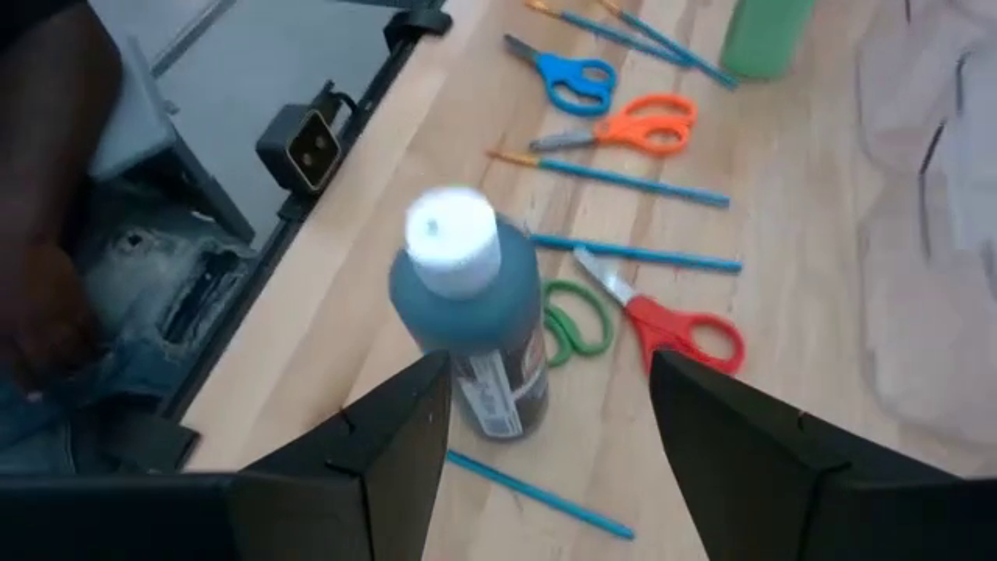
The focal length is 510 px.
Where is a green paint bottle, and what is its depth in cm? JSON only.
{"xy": [767, 28], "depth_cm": 35.1}
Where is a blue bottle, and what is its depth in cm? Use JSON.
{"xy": [465, 273], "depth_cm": 14.2}
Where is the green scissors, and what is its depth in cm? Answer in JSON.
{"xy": [572, 345], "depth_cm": 28.6}
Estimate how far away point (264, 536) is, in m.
0.039
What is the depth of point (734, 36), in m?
0.370
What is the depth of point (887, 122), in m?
0.350
